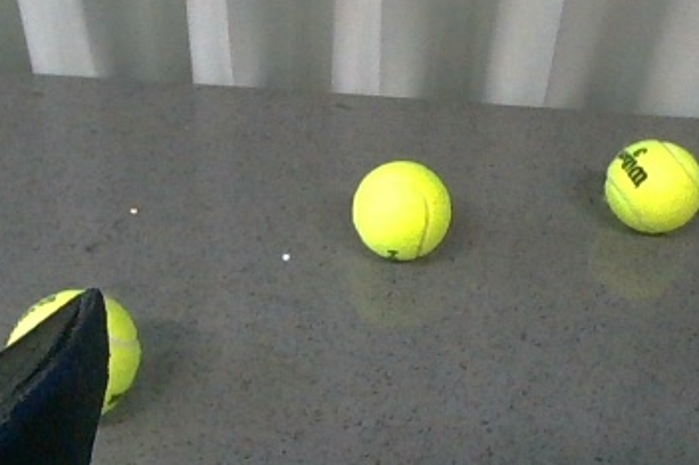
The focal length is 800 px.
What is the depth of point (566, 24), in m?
0.71
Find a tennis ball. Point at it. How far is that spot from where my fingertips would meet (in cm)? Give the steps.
Where the fingertips would meet: at (422, 325), depth ~ 10.2 cm
Tennis ball: at (400, 197), depth ~ 52.3 cm
Forward = object depth - fingertip depth = 52.3 - 10.2 = 42.1 cm
Right of the fingertips ~ 2.2 cm
Down from the fingertips ~ 0.4 cm
Straight-line distance = sqrt(forward**2 + right**2 + down**2) = sqrt(42.1**2 + 2.2**2 + 0.4**2) = 42.2 cm
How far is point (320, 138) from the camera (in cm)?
69.1
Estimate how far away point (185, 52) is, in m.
0.78
